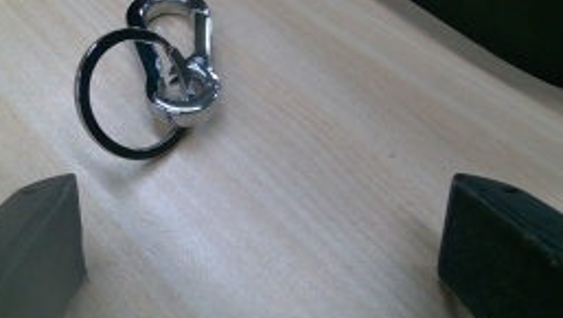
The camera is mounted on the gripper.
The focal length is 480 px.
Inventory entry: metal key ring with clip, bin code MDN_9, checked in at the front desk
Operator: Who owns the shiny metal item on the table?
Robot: The photo can't show who owns it.
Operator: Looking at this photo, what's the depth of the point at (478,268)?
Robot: The distance from the camera to the point at (478,268) is 3.3 inches.
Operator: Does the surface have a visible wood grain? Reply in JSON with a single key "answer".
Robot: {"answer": "yes"}
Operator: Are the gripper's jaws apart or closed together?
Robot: Apart
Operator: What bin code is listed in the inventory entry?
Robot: MDN_9
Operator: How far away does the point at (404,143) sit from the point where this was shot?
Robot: In camera coordinates, the point at (404,143) has a depth of 4.9 inches.
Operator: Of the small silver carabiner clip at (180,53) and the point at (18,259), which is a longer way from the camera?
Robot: As for the small silver carabiner clip at (180,53) and the point at (18,259), the farther away is the small silver carabiner clip at (180,53).
